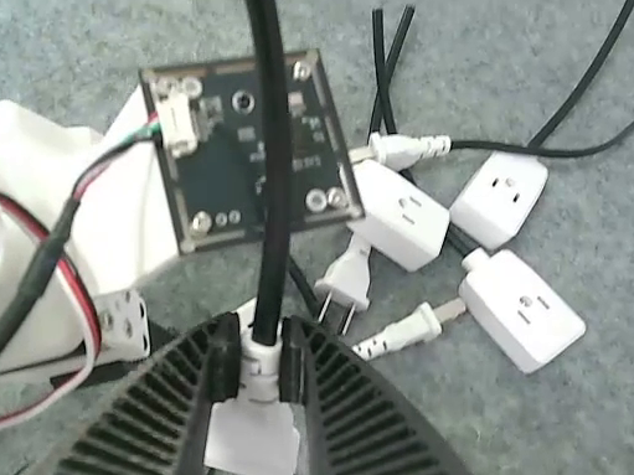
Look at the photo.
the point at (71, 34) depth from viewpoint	28.2 cm
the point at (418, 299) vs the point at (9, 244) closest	the point at (9, 244)
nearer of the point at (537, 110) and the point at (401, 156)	the point at (401, 156)
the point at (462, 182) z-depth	29.1 cm
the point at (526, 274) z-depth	25.8 cm
